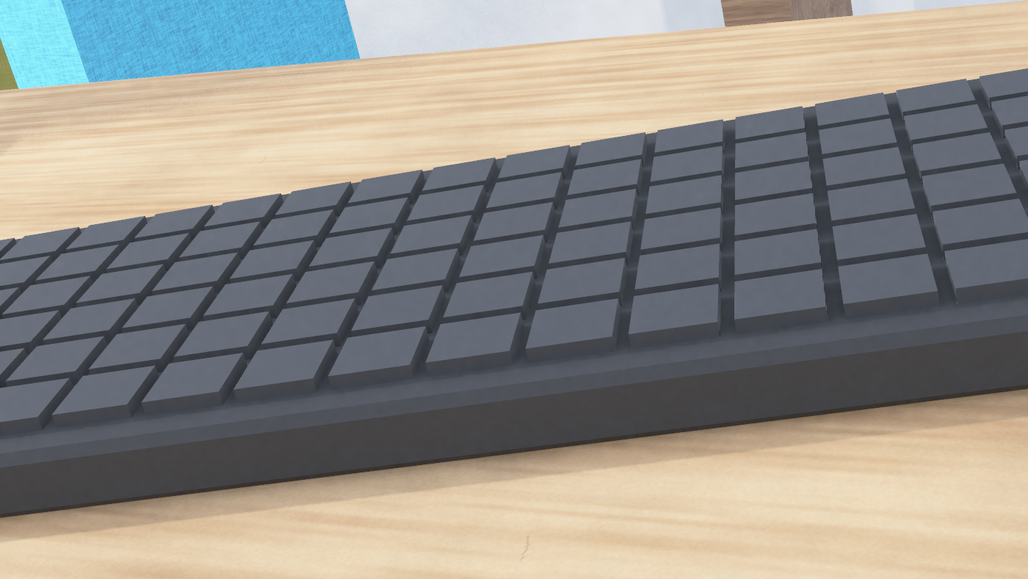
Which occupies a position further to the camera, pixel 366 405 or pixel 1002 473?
pixel 366 405

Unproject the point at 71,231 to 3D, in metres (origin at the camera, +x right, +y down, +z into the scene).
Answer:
(-0.116, -0.015, 0.406)

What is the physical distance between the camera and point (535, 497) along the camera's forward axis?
26.5 centimetres

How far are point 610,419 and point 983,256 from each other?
2.84 inches

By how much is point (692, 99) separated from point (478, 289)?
160 millimetres

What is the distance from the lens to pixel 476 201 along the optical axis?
0.357 meters

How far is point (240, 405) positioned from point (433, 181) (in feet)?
0.341

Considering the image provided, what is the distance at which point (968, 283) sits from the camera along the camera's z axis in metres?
0.264

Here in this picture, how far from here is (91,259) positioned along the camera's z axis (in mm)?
380

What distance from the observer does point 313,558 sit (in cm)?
26.3

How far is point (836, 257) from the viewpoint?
0.293 m

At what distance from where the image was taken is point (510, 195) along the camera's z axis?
35.5 centimetres

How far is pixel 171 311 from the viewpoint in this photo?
0.336 meters

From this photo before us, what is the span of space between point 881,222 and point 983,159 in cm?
3.3

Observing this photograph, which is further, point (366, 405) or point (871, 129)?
point (871, 129)

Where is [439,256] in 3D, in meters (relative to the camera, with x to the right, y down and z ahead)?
(-0.016, -0.007, 0.330)
